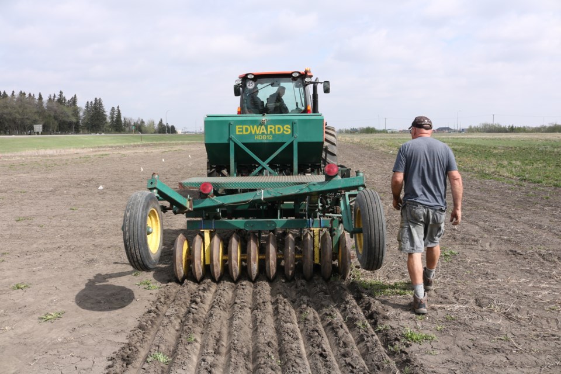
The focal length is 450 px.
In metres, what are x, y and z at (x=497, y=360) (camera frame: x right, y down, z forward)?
(1.64, 1.31, 3.42)

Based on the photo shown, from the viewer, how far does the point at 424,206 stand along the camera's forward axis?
14.2 ft

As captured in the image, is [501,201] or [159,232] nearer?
[159,232]

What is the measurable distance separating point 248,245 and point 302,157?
77.3 inches

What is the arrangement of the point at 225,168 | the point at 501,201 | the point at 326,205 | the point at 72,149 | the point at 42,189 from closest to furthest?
the point at 326,205, the point at 225,168, the point at 501,201, the point at 42,189, the point at 72,149

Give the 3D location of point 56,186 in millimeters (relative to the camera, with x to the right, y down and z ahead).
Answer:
(-7153, -28, 14438)

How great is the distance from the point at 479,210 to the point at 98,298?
785 cm

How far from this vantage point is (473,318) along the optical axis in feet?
13.8

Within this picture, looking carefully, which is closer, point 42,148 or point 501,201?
point 501,201

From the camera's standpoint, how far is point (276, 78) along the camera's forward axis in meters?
8.23

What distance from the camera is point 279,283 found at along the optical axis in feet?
17.5

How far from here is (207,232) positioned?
540 centimetres

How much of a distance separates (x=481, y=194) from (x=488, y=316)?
8.51m

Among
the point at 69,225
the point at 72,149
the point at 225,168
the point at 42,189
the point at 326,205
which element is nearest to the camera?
the point at 326,205

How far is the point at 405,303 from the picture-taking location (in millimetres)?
4637

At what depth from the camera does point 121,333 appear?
404 centimetres

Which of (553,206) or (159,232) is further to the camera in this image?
(553,206)

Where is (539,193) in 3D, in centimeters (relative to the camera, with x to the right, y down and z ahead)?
(683, 16, 1192)

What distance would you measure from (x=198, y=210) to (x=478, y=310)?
10.5 ft

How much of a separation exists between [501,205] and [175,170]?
45.3ft

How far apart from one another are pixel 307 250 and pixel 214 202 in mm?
1220

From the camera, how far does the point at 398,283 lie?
527 centimetres

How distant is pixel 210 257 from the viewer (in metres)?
5.24
